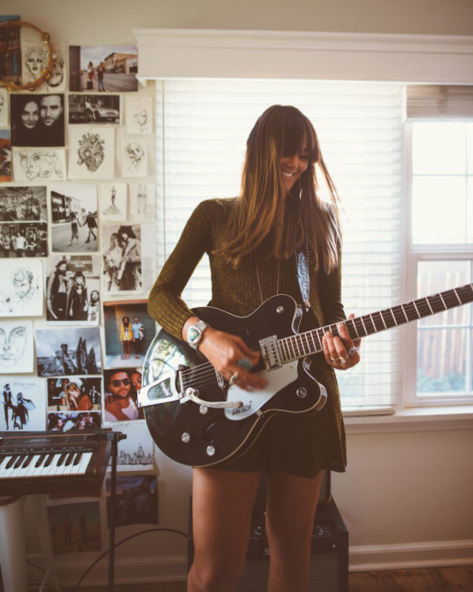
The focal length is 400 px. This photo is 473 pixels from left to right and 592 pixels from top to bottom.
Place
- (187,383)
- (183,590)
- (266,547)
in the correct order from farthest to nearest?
(183,590) → (266,547) → (187,383)

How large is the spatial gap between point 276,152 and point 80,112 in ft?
3.67

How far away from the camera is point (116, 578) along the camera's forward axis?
6.08 ft

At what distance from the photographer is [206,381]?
111 centimetres

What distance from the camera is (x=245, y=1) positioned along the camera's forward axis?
1810mm

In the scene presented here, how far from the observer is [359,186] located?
1873 millimetres

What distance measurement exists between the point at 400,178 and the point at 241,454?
152 centimetres

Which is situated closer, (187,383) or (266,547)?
(187,383)

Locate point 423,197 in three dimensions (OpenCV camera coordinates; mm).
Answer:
(954, -500, 2016)

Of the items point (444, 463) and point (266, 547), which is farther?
point (444, 463)

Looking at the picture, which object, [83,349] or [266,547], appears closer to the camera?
[266,547]

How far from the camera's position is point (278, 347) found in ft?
3.52

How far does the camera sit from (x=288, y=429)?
109 cm

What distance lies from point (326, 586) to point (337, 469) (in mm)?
731

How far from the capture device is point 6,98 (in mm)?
1804

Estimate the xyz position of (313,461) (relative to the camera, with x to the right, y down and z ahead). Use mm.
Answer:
(207, 445, 1066)

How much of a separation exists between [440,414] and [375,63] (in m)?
1.66

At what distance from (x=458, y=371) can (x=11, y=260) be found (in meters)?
2.29

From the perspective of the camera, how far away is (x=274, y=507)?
1.10 m

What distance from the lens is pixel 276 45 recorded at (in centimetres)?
172

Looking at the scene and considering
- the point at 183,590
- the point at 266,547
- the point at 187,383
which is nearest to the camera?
the point at 187,383

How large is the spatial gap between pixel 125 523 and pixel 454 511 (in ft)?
5.31

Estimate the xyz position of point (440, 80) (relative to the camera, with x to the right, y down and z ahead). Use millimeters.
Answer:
(922, -976, 1794)
